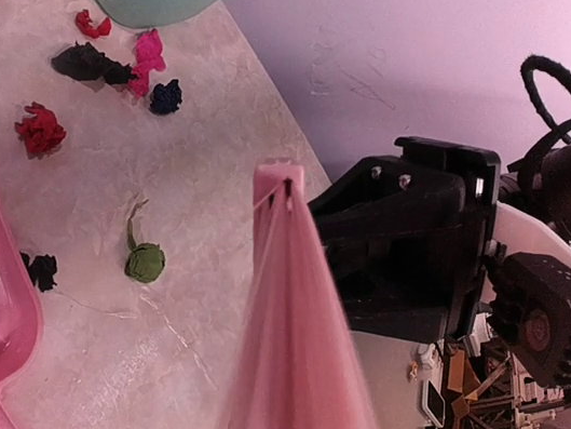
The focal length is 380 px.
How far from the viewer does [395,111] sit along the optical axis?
2.132ft

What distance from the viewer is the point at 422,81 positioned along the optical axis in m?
0.606

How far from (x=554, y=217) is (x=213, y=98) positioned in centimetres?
40.7

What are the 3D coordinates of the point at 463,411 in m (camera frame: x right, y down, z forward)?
(1.448, 1.566, 2.564)

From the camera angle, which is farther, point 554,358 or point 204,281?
point 204,281

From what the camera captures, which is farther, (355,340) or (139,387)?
(355,340)

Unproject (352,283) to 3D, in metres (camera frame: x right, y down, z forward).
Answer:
(0.029, 0.030, 0.164)

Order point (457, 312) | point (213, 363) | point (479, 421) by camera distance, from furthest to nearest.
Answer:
point (479, 421) → point (213, 363) → point (457, 312)

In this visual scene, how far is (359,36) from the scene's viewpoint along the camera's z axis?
0.601 meters

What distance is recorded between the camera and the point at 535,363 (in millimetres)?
105

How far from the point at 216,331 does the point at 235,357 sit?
0.117 feet

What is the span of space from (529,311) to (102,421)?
0.276 m

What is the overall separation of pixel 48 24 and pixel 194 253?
0.273 m

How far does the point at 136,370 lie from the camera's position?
0.271 metres

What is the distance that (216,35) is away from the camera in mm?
524

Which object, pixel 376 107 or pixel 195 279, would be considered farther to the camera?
pixel 376 107

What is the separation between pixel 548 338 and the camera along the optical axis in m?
0.100

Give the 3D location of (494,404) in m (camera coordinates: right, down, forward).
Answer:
(1.981, 1.760, 2.901)

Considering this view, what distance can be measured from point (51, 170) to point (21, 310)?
4.58 inches

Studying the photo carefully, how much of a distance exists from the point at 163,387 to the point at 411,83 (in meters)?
0.590

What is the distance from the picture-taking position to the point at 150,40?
38.4 centimetres

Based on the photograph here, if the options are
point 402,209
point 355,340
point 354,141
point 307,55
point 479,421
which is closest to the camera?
point 402,209

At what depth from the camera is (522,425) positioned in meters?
2.410
